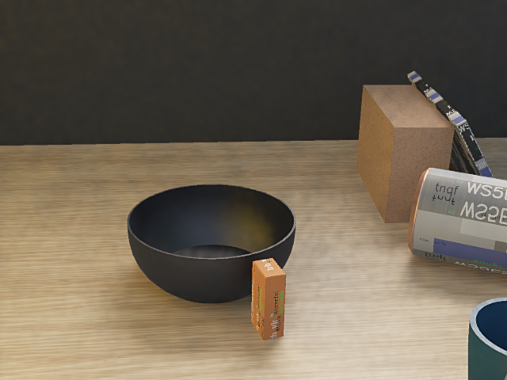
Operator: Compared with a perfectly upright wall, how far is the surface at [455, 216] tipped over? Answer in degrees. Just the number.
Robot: 26
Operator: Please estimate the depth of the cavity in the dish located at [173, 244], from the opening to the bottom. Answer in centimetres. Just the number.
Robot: 4.7
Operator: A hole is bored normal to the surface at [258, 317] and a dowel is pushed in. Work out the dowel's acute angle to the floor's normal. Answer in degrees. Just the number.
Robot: 90
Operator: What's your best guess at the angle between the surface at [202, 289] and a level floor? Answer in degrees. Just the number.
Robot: 68
